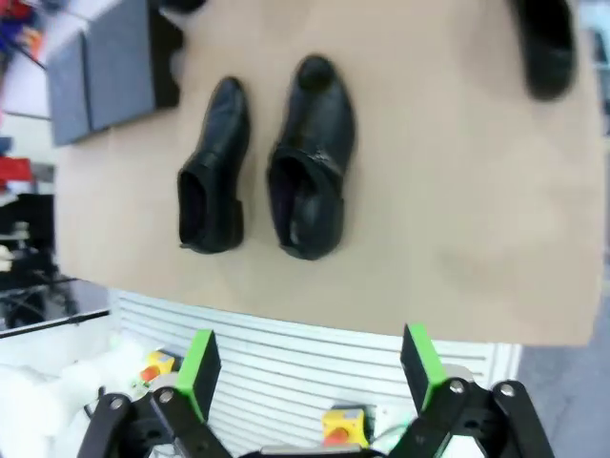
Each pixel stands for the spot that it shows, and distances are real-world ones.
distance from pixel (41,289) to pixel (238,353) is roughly 125.4 inches
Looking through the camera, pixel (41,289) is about 106.4 inches away.
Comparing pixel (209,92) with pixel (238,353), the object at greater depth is pixel (238,353).
